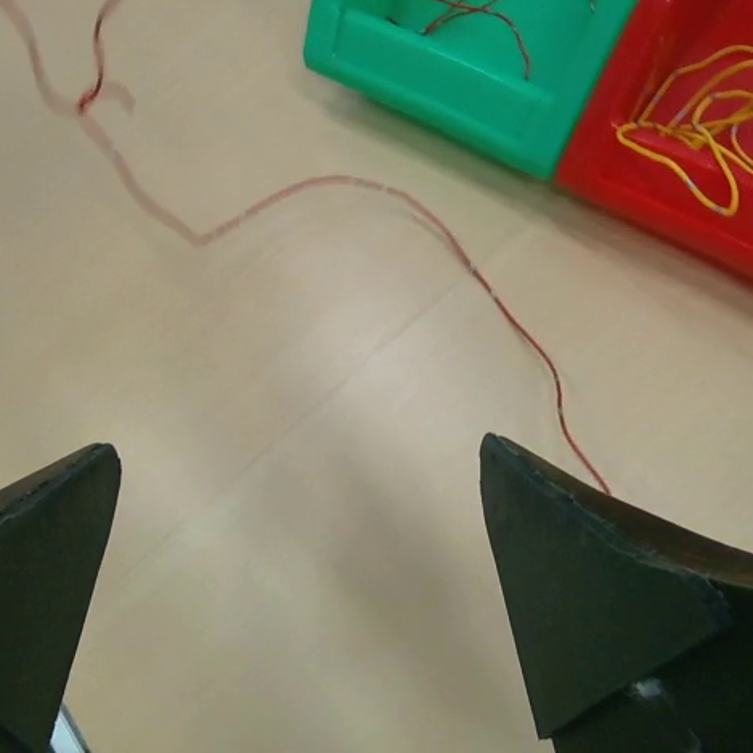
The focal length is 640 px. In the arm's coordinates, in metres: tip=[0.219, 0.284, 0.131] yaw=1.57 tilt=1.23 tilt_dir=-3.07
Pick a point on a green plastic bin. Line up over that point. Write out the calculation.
Green plastic bin: at (456, 79)
Going straight down, the gripper lands at: (361, 512)
Error right in the image ≈ 0.049 m
Error up in the image ≈ 0.154 m
Image right, in the arm's axes = (cos(yaw), sin(yaw)) = (cos(1.57), sin(1.57)) = (0.001, 1.000)
Image up, in the arm's axes = (-sin(yaw), cos(yaw)) = (-1.000, 0.001)
Move = error right · image right + error up · image up = 0.049 · (0.001, 1.000) + 0.154 · (-1.000, 0.001) = (-0.154, 0.049) m
Goal = tip + move = (0.219, 0.284) + (-0.154, 0.049) = (0.065, 0.333) m
Length of the move = √((-0.154)² + 0.049²) = 0.162 m
Already lined up (within 0.02 m)? 0.162 ≥ 0.02, so no
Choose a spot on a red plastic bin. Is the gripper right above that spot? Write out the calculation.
Red plastic bin: at (681, 21)
Going straight down, the gripper lands at: (361, 512)
Error right in the image ≈ 0.125 m
Error up in the image ≈ 0.151 m
Image right, in the arm's axes = (cos(yaw), sin(yaw)) = (cos(1.57), sin(1.57)) = (0.001, 1.000)
Image up, in the arm's axes = (-sin(yaw), cos(yaw)) = (-1.000, 0.001)
Move = error right · image right + error up · image up = 0.125 · (0.001, 1.000) + 0.151 · (-1.000, 0.001) = (-0.151, 0.125) m
Goal = tip + move = (0.219, 0.284) + (-0.151, 0.125) = (0.068, 0.409) m
Length of the move = √((-0.151)² + 0.125²) = 0.196 m
Lined up (within 0.02 m)? 0.196 ≥ 0.02, so no
